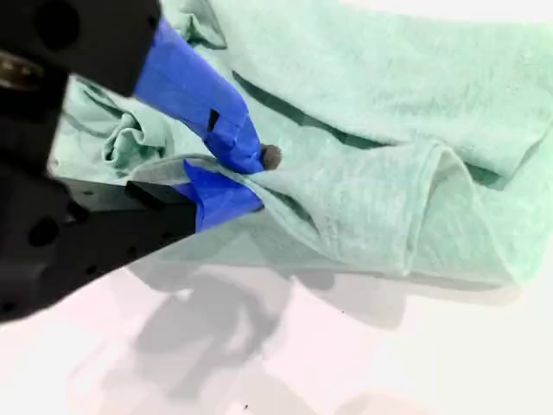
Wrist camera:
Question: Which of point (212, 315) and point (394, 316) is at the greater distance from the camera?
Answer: point (212, 315)

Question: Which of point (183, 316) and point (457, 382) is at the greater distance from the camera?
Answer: point (183, 316)

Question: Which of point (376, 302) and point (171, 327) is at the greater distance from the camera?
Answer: point (171, 327)

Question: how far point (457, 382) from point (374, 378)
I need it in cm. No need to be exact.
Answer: approximately 3 cm

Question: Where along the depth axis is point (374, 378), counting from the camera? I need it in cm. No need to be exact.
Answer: approximately 13 cm

